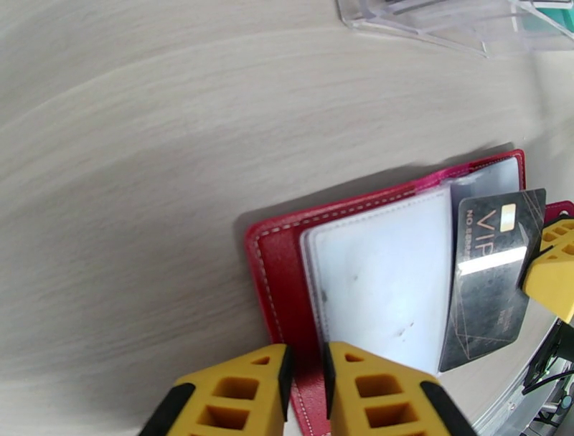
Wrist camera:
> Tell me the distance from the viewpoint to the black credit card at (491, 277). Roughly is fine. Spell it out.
eleven centimetres
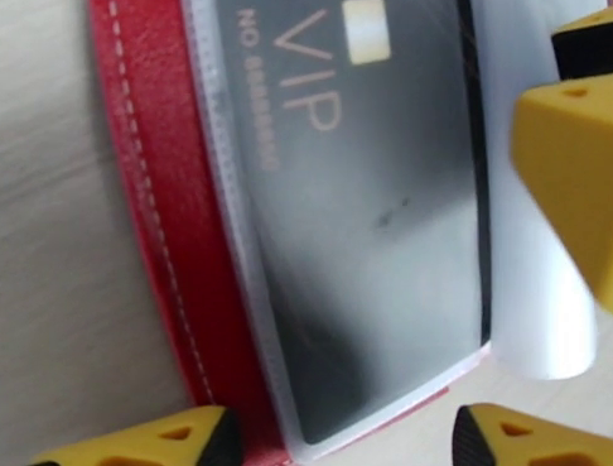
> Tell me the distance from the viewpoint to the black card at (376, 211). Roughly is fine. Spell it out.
ten centimetres
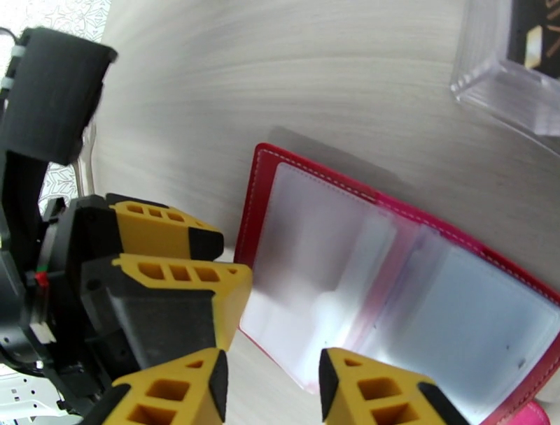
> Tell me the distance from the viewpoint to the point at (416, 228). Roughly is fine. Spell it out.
nine centimetres
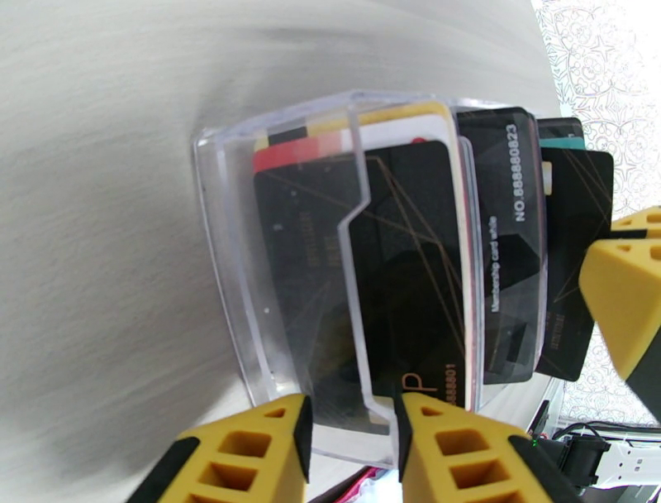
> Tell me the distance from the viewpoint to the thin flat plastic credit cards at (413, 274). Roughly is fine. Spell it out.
eight centimetres
